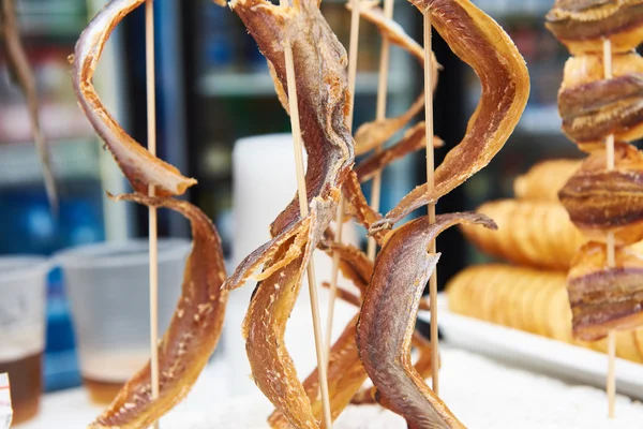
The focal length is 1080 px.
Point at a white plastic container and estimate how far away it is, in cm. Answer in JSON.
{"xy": [117, 306], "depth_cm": 80.5}
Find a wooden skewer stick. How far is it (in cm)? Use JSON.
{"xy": [431, 190], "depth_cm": 58.3}
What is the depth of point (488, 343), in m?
0.809
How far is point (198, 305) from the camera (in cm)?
63.8
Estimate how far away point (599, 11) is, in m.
0.650
